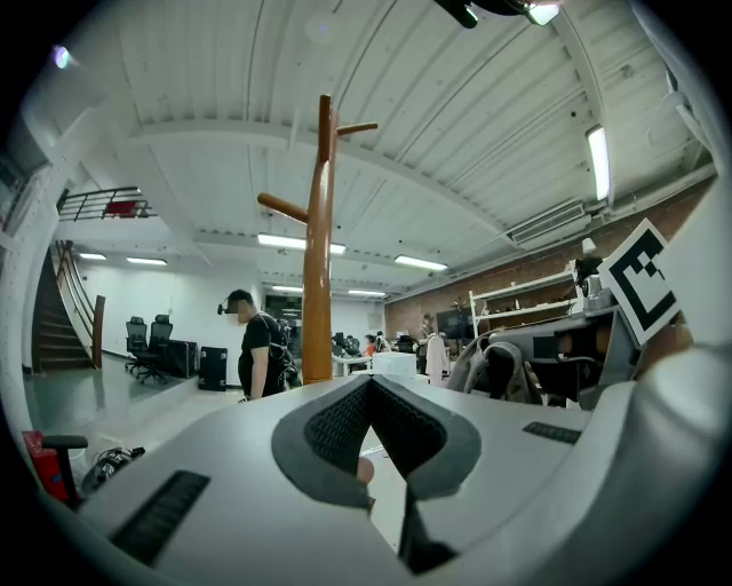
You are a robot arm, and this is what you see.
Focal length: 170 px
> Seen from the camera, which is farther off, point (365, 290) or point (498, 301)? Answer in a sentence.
Of point (365, 290) and point (498, 301), the more remote from the camera is point (365, 290).
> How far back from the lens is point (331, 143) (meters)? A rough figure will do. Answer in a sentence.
The camera is separated from point (331, 143) by 0.2 meters.
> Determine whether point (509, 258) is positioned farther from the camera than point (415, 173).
yes
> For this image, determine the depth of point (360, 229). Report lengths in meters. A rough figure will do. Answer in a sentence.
Point (360, 229) lies at roughly 2.6 meters from the camera.
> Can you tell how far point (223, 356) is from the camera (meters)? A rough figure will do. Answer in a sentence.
Point (223, 356) sits 2.8 meters from the camera.
